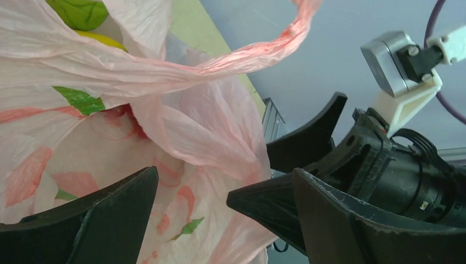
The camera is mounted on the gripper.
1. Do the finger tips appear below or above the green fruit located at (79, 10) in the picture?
below
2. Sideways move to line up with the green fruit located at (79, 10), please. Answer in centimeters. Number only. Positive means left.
15.9
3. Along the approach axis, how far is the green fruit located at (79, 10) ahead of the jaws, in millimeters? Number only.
185
